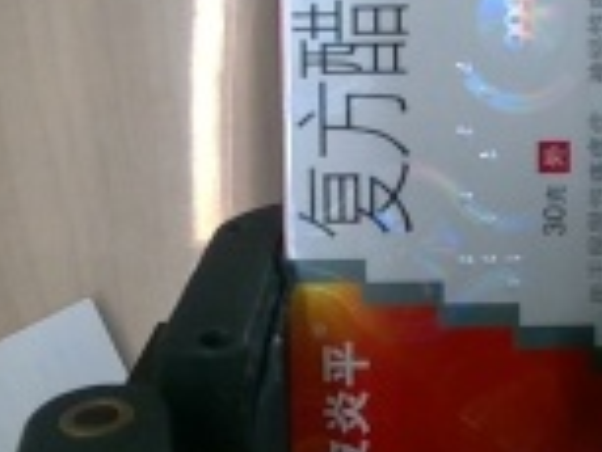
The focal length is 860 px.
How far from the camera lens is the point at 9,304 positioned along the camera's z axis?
165 millimetres

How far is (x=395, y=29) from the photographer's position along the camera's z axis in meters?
0.087

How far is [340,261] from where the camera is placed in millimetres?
88

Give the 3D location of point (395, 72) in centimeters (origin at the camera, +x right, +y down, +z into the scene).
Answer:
(1.0, -1.6, 8.7)

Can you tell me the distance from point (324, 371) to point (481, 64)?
0.116 feet

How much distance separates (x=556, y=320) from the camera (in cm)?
8.5

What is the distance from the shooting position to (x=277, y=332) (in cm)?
8.4

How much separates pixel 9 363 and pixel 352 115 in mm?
104

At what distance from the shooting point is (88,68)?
163 mm

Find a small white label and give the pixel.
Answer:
(29, 387)

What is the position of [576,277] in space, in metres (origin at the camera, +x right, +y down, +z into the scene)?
(0.028, 0.005, 0.085)

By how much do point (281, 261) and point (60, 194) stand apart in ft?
0.281

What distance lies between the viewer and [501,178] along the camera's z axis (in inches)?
3.39

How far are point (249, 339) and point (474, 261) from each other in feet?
0.085

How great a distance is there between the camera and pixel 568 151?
85 millimetres
